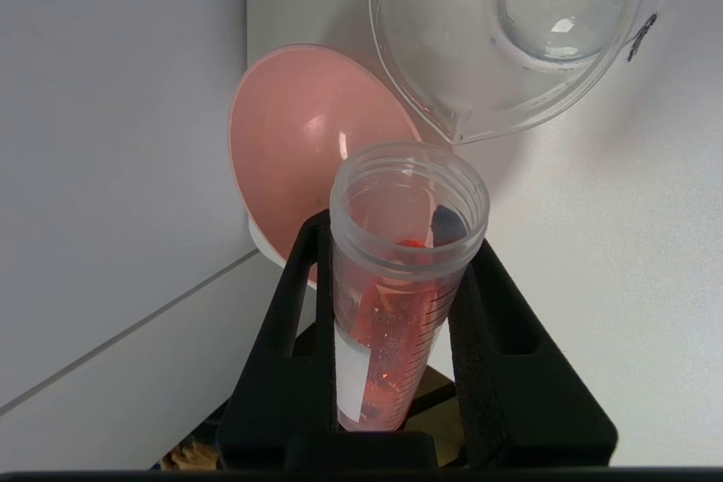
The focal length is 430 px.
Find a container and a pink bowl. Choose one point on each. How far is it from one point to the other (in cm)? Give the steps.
Container: pixel (407, 276), depth ~ 9.3 cm
Pink bowl: pixel (315, 109), depth ~ 27.2 cm
Offset in the image plane ~ 9.6 cm
Depth offset = 27.2 - 9.3 = 17.9 cm
Distance = sqrt(offset in the image plane**2 + depth offset**2) = sqrt(9.6**2 + 17.9**2) = 20.3 cm
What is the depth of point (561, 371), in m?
0.07
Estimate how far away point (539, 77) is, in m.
0.22
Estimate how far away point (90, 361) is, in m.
0.35
